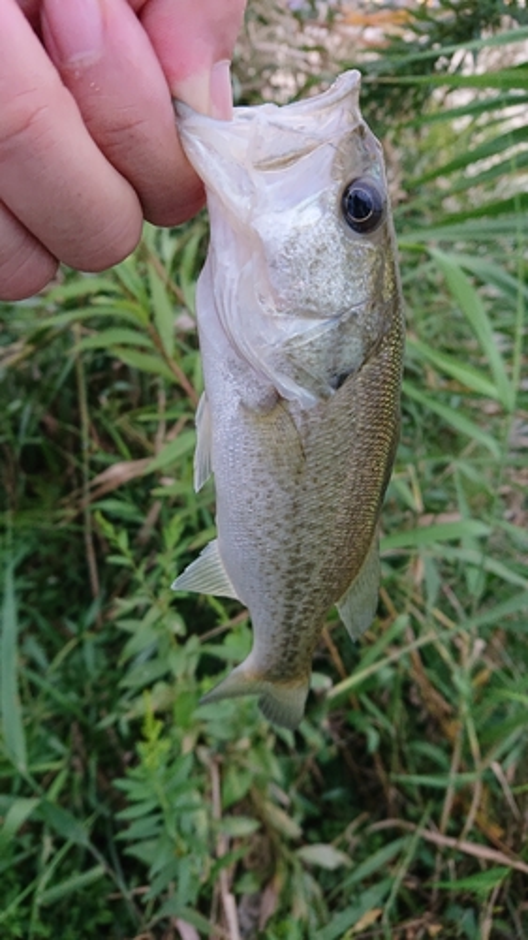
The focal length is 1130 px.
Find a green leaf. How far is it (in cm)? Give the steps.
Location: (476, 322)
Edges: (436, 249), (512, 407)
Span in pixels = sqrt((512 - 436)^2 + (407 - 249)^2) = 175 px
Actual span ≈ 9.0 cm
Depth = focal length * actual span / span in pixels = 1130 * 9.0 / 175 = 58.1 cm
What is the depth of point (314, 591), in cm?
50.2
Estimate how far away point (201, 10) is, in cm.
39.0
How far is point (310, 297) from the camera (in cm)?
46.1
